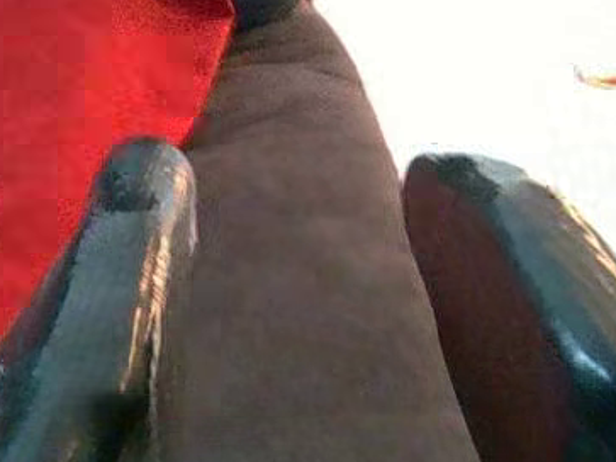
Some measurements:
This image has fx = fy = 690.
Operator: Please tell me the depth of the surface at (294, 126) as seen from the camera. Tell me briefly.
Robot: Approximately 17.7 inches.
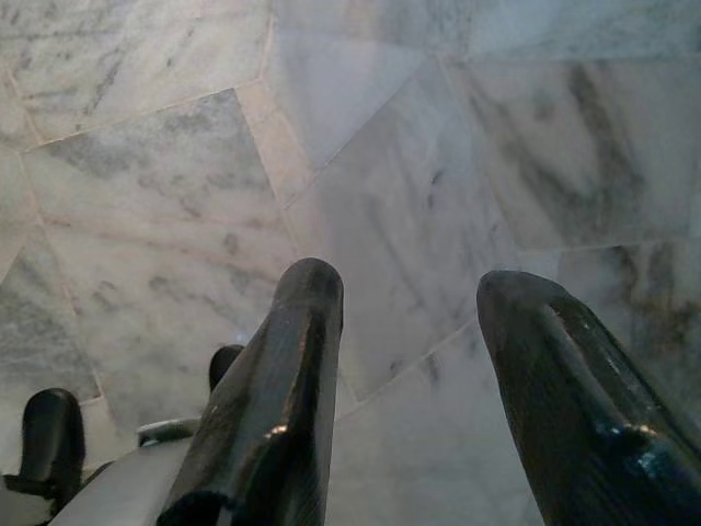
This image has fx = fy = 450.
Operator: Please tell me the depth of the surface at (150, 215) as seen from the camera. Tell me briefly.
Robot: Approximately 24.0 inches.
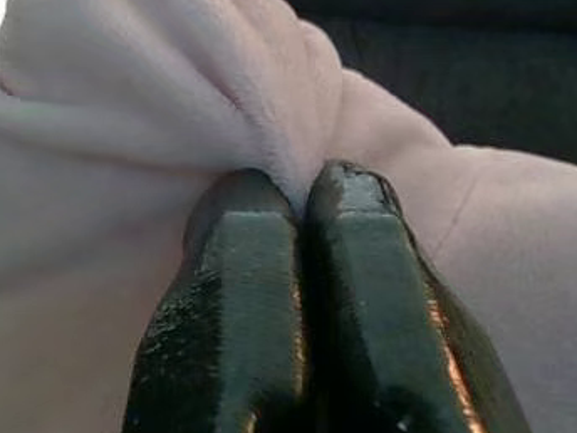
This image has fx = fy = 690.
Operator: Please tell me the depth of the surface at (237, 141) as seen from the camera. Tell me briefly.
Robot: Approximately 3.8 inches.
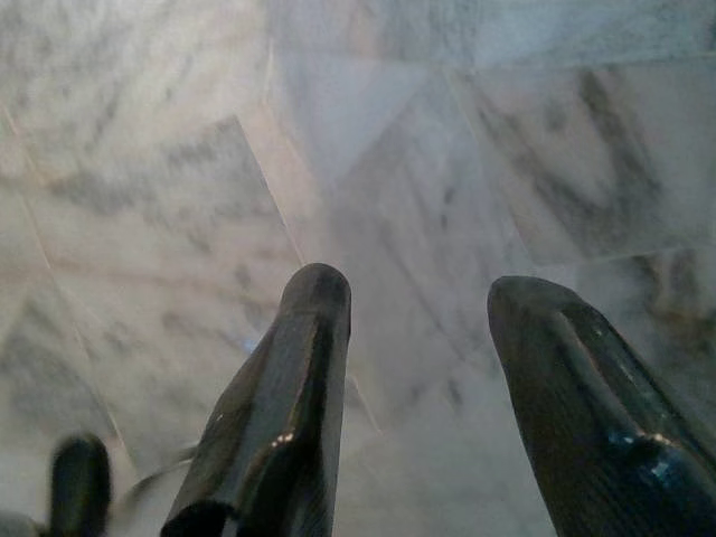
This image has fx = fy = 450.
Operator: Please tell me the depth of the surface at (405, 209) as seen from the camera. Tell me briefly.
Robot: Approximately 25.4 inches.
